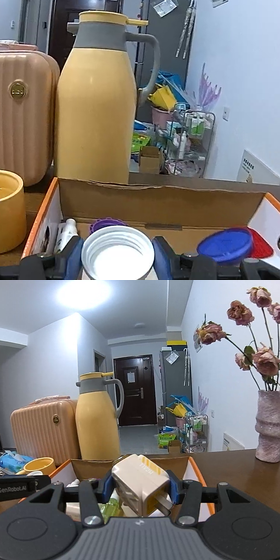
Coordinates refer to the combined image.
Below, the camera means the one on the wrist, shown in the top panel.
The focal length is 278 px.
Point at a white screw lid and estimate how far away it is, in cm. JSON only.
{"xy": [118, 258], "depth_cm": 13.5}
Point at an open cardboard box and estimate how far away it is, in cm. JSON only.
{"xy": [157, 197], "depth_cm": 38.8}
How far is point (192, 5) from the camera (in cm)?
247.3
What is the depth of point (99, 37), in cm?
39.2
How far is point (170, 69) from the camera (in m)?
2.781
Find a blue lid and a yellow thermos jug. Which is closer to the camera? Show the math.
Blue lid: pixel (226, 247), depth ~ 27.9 cm
Yellow thermos jug: pixel (96, 102), depth ~ 41.2 cm
Depths: 27.9 < 41.2
Closer: blue lid
